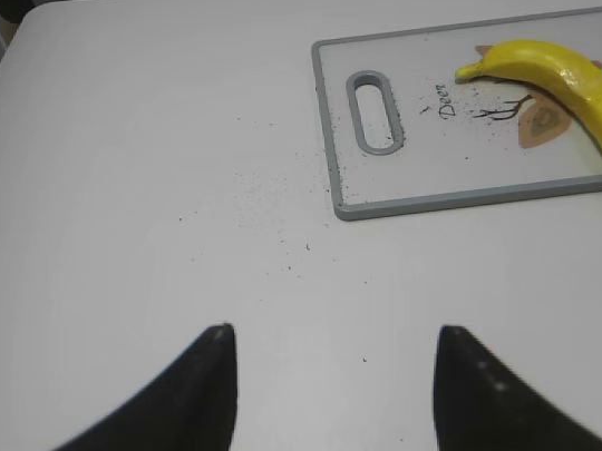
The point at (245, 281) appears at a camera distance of 0.396 m.
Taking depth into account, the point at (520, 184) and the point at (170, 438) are 0.390 m apart.
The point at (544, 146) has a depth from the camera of 0.436 m.
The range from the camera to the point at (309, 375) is 0.349 m.
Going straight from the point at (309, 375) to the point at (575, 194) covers 0.246 m.
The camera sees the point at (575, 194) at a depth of 0.414 m.
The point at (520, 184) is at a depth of 0.415 m.
